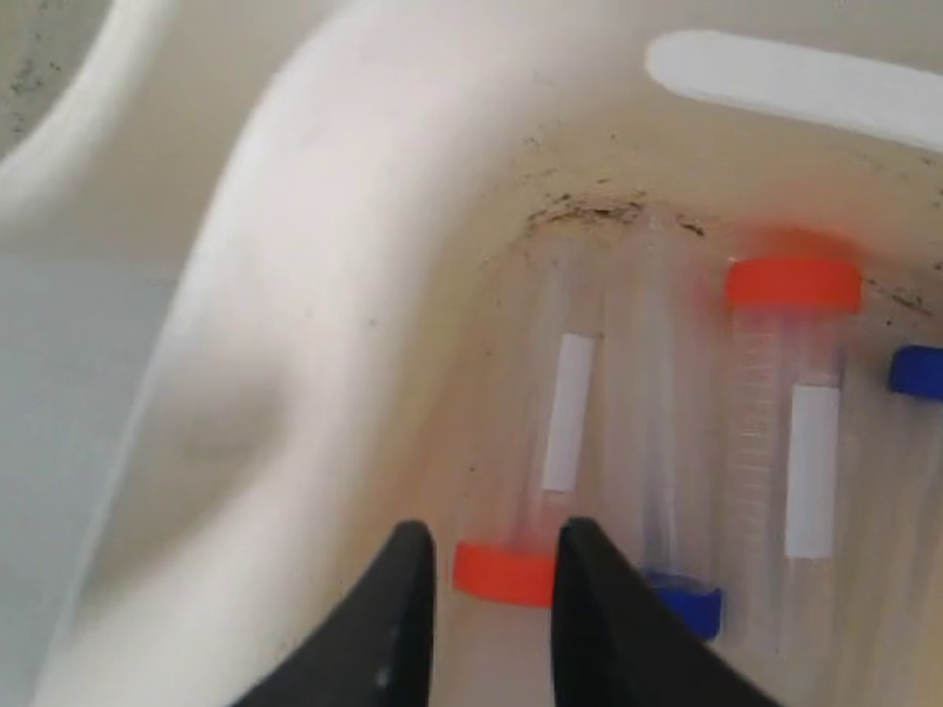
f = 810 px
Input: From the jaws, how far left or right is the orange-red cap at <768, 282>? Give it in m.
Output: The horizontal offset in the image from the tool tip to the orange-red cap at <768, 282> is 0.076 m to the right.
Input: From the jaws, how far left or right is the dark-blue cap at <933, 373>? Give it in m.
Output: The horizontal offset in the image from the tool tip to the dark-blue cap at <933, 373> is 0.112 m to the right.
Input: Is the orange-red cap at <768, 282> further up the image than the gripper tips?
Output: Yes.
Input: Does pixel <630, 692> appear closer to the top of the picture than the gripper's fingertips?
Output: No.
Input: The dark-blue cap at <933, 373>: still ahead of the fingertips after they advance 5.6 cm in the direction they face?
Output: Yes
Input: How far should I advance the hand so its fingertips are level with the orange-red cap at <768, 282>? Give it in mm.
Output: For the fingertips to be even with the orange-red cap at <768, 282>, the arm must advance 117 mm.
